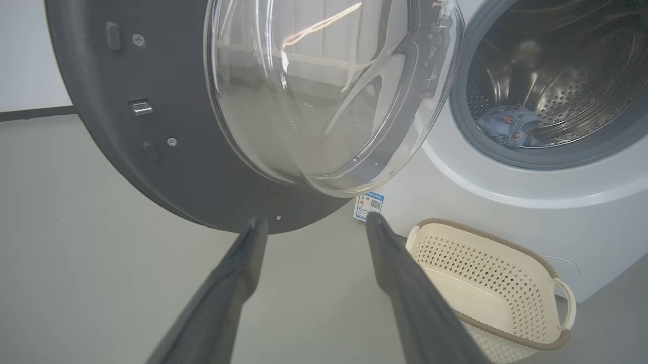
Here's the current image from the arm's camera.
From the lens, the cream basket at (x=496, y=288) is about 537 millimeters away.
The camera is separated from the white washing machine at (x=531, y=212) by 471 millimeters.
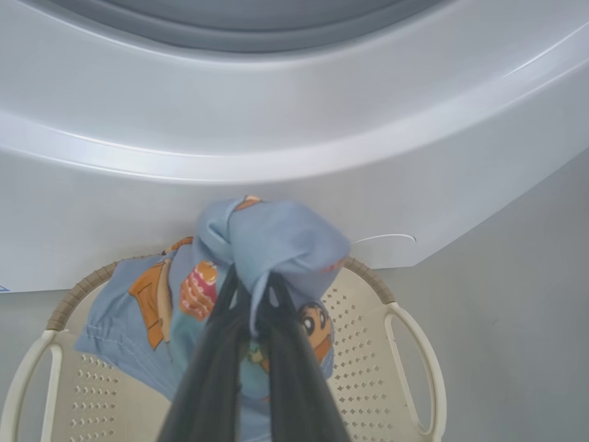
From the lens, the point at (x=445, y=408) is about 221 millimeters away.
The camera is separated from the washing machine at (x=263, y=123) by 177 millimeters.
